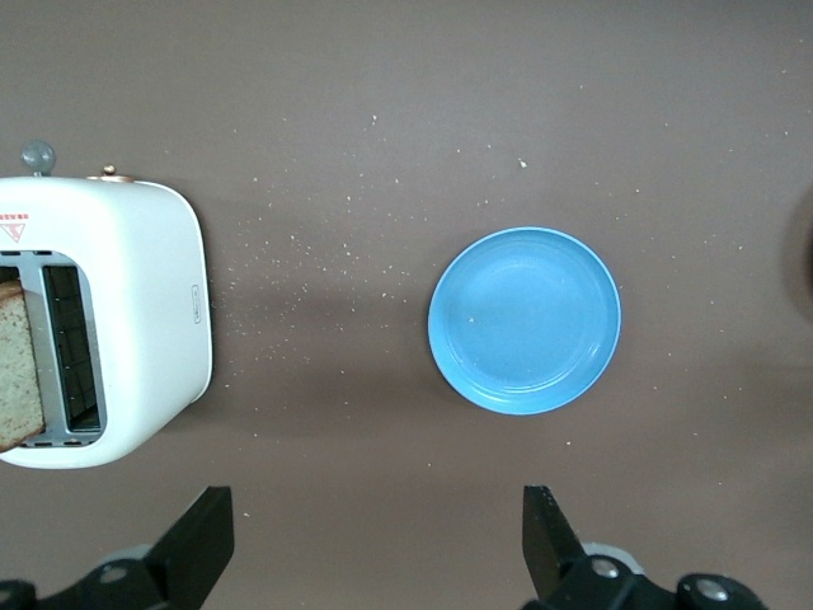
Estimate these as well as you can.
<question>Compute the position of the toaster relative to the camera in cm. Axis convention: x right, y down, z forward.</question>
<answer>-21.8, -4.0, 34.5</answer>
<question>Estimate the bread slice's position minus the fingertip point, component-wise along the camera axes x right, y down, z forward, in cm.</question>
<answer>-26.9, 0.6, 18.4</answer>
